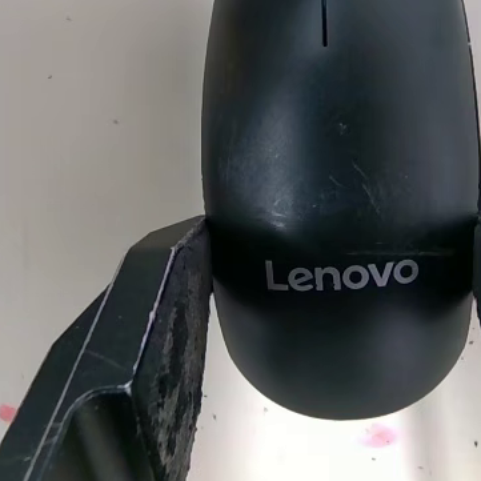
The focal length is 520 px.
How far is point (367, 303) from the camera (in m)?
0.09
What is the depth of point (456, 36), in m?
0.10
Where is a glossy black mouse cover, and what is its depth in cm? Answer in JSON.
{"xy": [344, 179], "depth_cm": 8.7}
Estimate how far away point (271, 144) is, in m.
0.09
